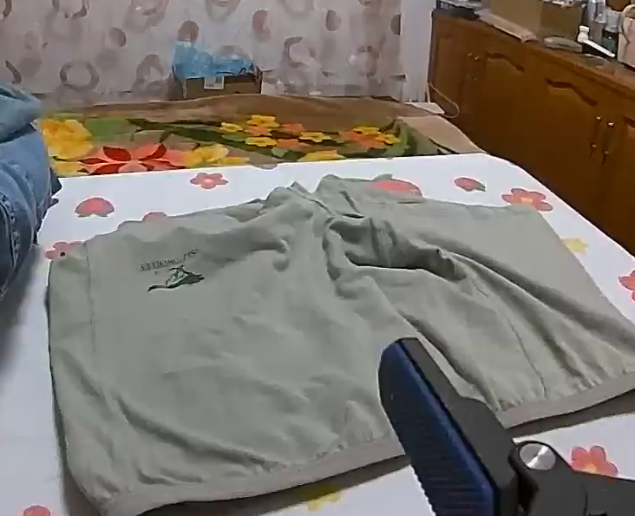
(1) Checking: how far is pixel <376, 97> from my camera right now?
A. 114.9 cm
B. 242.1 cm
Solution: B
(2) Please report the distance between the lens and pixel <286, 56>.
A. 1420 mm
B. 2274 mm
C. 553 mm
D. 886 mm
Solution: B
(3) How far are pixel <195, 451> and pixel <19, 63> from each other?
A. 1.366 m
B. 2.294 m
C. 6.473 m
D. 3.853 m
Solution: B
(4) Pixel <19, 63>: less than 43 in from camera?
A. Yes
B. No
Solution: B
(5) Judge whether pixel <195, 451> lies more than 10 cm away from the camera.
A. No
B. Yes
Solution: B
